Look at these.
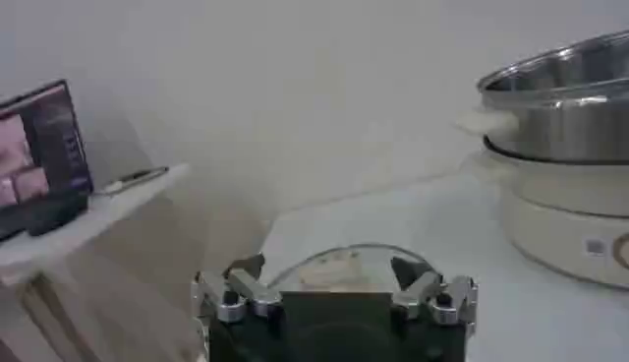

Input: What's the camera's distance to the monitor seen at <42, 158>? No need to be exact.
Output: It's about 74 cm away.
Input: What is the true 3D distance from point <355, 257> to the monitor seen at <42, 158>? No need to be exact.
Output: approx 74 cm
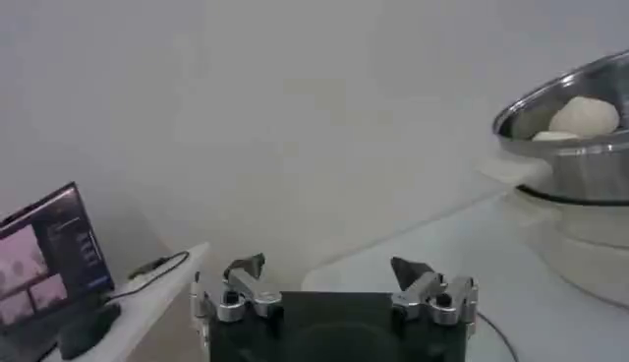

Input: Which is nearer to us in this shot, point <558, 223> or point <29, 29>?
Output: The closer one is point <558, 223>.
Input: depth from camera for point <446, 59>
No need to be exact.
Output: It's about 63 cm away.
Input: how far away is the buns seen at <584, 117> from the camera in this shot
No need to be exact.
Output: The depth is 42 cm.
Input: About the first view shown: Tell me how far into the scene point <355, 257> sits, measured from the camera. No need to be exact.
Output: Around 55 cm.
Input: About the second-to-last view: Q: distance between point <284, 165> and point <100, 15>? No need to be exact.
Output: 54 cm
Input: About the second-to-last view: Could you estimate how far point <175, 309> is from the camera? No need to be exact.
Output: About 105 cm from the camera.
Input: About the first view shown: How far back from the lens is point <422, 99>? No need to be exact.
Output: Maybe 68 cm.
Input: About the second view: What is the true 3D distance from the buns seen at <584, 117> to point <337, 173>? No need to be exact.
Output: Estimated: 44 cm.
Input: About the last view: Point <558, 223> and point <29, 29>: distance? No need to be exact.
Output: Roughly 102 cm in a straight line.
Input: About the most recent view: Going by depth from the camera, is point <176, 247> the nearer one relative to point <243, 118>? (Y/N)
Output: N.
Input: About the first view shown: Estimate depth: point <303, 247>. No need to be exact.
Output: I'd say 64 cm.
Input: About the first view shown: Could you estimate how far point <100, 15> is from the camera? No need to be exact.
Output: It's about 73 cm away.
